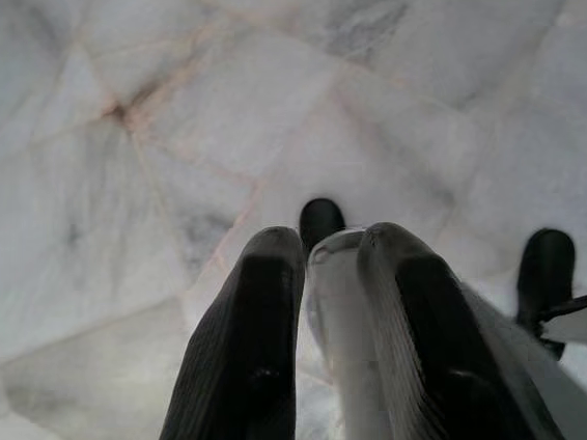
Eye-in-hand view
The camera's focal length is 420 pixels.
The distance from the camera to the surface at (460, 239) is 64.2 centimetres.
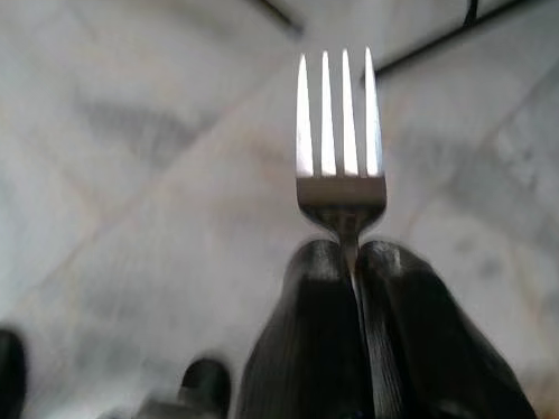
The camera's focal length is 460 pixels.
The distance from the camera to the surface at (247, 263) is 66.7 centimetres.
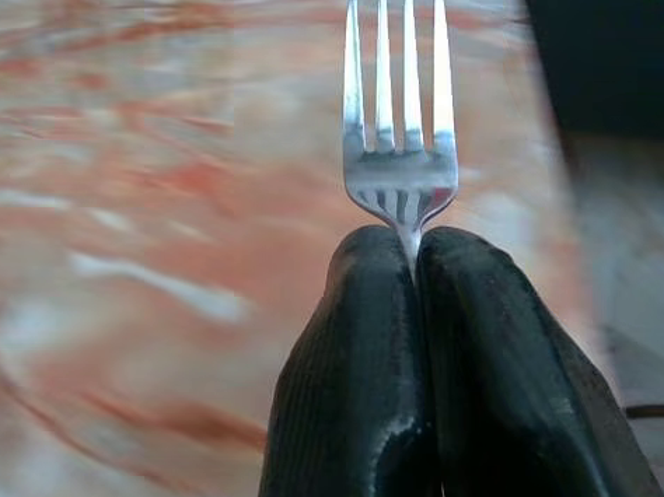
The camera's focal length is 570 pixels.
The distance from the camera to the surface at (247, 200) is 22.9 centimetres.
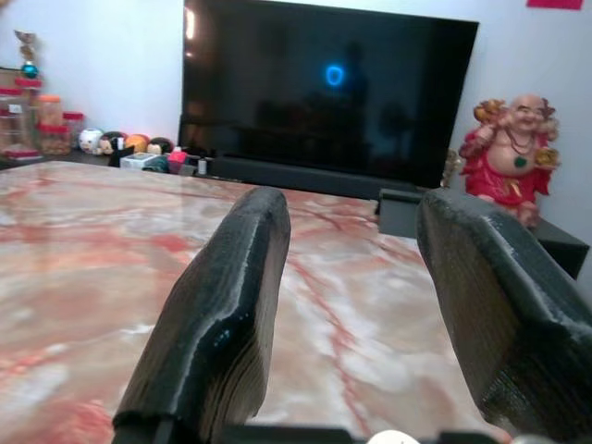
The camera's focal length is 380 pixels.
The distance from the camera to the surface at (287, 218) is 10.0 centimetres.
